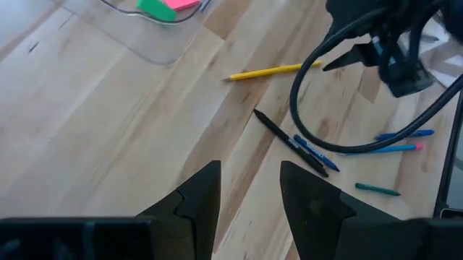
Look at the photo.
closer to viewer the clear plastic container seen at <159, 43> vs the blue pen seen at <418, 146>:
The clear plastic container.
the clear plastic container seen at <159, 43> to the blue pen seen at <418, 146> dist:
0.46 metres.
